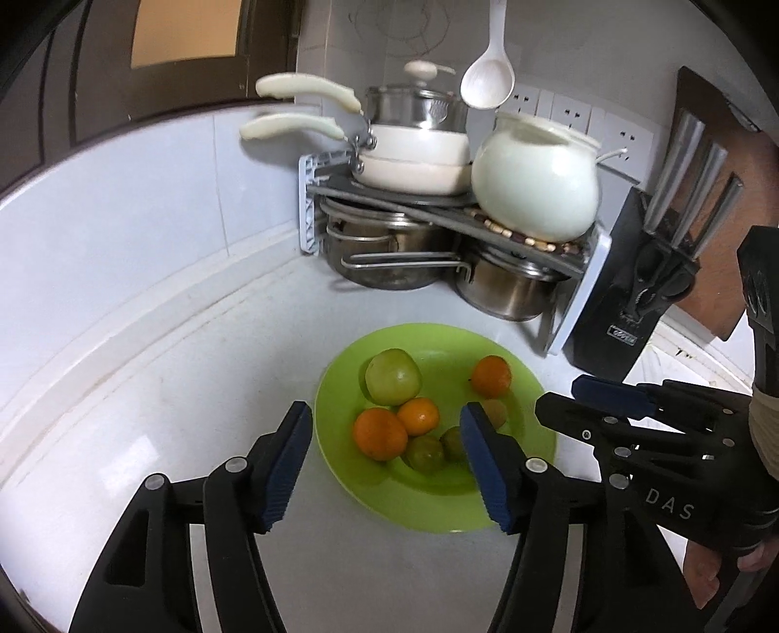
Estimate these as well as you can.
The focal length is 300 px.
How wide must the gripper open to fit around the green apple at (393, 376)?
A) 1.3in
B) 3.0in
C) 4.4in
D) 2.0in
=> D)
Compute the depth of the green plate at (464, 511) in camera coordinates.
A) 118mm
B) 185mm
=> B)
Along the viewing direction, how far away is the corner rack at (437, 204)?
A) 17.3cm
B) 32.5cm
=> B)
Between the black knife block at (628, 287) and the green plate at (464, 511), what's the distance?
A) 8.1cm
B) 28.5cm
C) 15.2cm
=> B)
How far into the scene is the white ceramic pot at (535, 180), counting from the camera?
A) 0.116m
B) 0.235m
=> B)
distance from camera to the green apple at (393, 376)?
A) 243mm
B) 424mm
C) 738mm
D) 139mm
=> A)
